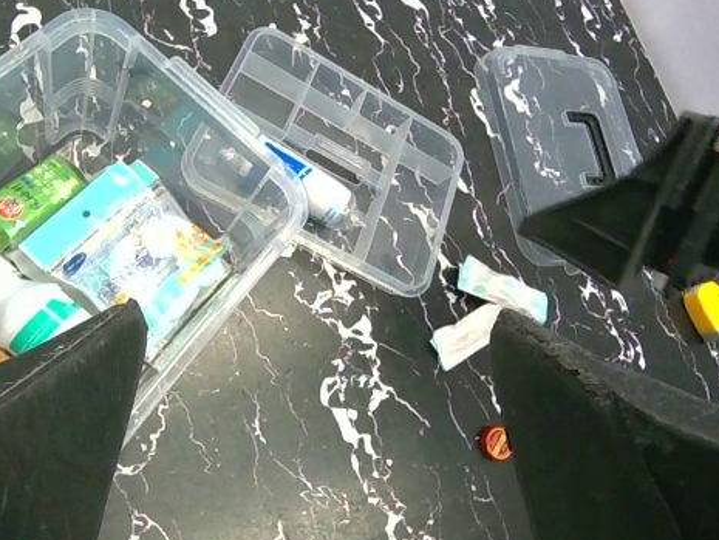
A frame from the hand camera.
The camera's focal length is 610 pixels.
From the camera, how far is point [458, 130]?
Somewhere near 55.9cm.

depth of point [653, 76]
Looks like 72.2cm.

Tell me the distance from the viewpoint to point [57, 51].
I'd say 29.9cm.

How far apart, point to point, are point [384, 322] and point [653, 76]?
Somewhere around 49.4cm.

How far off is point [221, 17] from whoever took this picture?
I'd estimate 47.9cm.

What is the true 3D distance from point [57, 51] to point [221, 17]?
Just about 20.7cm.

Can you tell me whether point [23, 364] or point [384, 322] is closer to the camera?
Point [23, 364].

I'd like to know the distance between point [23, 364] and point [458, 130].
50.5cm or so.

